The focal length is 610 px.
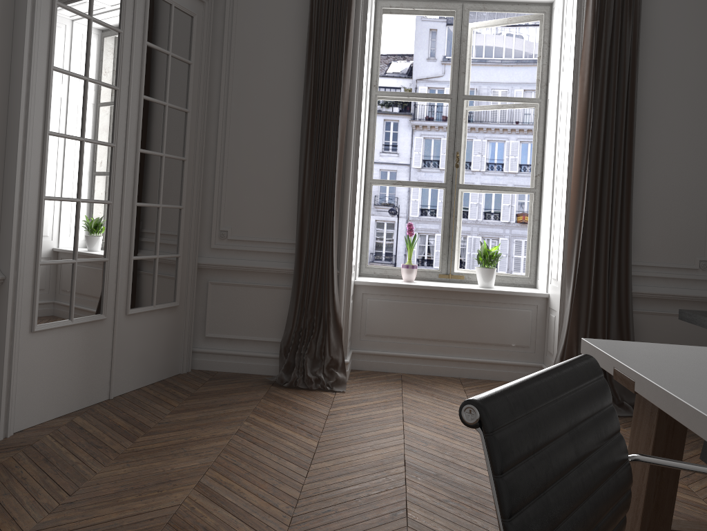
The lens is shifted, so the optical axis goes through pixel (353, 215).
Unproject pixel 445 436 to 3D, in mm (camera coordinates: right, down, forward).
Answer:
(506, 1209, 3349)

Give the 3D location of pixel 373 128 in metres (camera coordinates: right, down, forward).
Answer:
(0.16, -0.72, 5.07)

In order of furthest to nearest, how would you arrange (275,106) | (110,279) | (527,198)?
(527,198) > (275,106) > (110,279)

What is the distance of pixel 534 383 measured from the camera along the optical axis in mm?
941

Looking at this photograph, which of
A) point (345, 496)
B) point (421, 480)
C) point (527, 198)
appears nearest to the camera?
point (345, 496)

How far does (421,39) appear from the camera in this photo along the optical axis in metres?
7.93

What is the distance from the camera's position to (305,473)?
2.76 meters

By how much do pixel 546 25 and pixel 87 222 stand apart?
3.79 m

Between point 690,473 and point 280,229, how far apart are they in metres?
2.87

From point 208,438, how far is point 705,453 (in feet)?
8.49

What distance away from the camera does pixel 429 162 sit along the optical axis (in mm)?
7918

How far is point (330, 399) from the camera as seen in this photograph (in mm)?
3898

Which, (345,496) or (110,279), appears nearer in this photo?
(345,496)

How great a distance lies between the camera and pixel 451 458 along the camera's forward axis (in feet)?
9.95

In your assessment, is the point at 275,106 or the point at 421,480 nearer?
the point at 421,480

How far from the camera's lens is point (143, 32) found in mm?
3756

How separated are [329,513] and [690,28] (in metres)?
3.95

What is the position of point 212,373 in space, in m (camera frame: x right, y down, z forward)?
(-1.00, 1.13, 4.36)

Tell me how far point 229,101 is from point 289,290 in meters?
1.45

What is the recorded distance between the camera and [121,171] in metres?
3.64

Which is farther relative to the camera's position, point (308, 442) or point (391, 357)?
point (391, 357)

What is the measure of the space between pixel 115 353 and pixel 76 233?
2.64 feet

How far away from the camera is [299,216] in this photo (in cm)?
431
